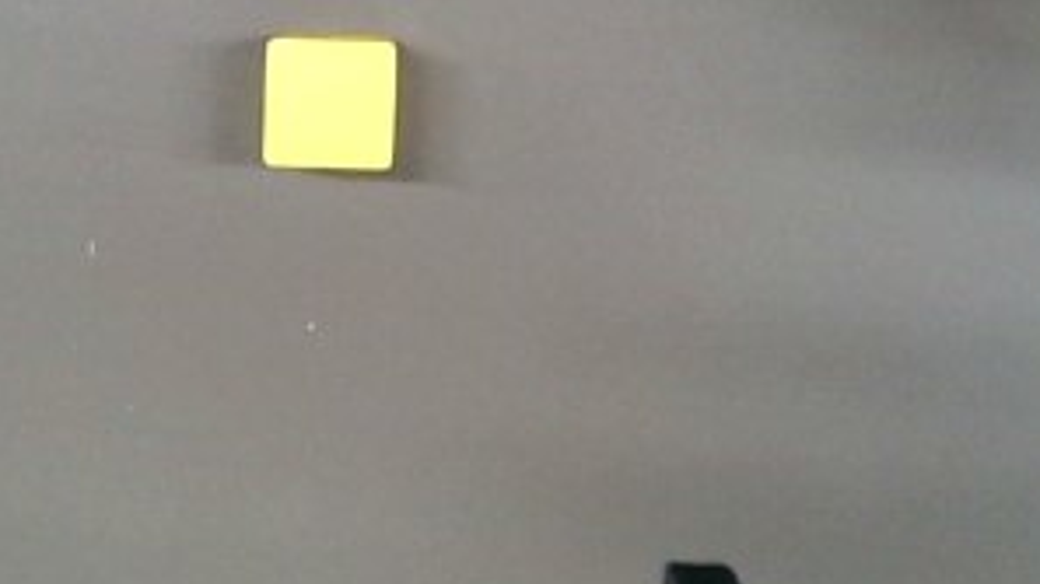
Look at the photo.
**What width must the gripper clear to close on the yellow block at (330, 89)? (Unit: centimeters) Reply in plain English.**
The width across the yellow block at (330, 89) works out to 4.9cm.

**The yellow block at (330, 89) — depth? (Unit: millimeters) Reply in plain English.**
The distance from the camera to the yellow block at (330, 89) is 518mm.

